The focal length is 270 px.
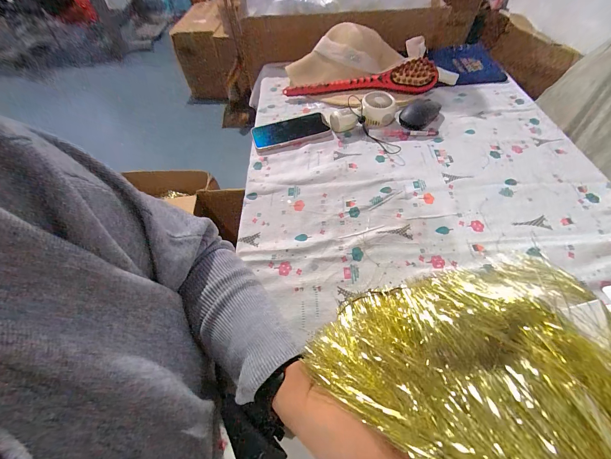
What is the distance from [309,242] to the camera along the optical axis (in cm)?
39.4

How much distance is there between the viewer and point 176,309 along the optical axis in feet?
0.858

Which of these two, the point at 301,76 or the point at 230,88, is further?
the point at 230,88

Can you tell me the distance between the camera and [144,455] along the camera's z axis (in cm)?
20.4

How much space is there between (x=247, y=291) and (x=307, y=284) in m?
0.101

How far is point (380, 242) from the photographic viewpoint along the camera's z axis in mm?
386

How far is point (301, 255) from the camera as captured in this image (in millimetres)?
381

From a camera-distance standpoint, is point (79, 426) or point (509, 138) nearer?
point (79, 426)

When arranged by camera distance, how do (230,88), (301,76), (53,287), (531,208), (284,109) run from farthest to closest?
(230,88) > (301,76) > (284,109) > (531,208) > (53,287)

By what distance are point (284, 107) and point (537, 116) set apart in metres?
0.530

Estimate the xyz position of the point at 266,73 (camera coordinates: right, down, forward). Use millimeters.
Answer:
(-109, -434, 744)

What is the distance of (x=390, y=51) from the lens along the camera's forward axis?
0.642m

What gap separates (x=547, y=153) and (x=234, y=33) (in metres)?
2.125

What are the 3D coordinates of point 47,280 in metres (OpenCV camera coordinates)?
(-0.159, 0.032, 0.165)

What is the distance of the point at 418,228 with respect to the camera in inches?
15.86

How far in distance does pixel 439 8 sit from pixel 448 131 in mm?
458

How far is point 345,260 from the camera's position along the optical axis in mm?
375

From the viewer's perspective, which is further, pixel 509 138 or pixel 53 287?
pixel 509 138

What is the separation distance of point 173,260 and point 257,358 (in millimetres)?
125

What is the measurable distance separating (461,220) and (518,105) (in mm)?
367

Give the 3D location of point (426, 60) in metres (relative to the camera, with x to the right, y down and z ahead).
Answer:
(0.261, -0.365, 0.577)

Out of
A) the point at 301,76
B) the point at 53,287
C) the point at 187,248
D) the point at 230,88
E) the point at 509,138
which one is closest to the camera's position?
the point at 53,287

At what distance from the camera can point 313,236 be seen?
0.401 meters
